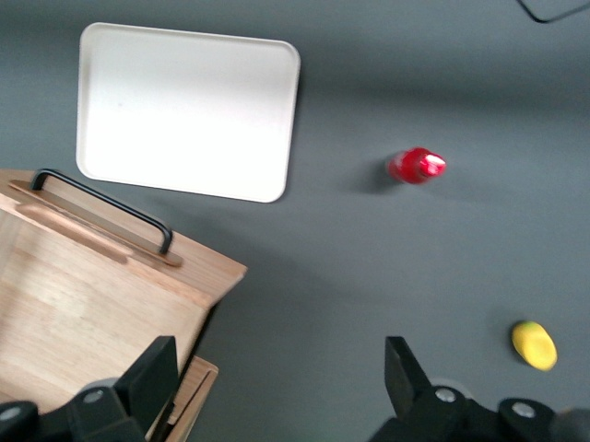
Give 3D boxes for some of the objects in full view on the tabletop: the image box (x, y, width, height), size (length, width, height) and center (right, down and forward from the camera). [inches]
- red soda can: [386, 146, 60, 38], [1.8, 1.7, 7.5], [6.4, -3.1, 20.2] in

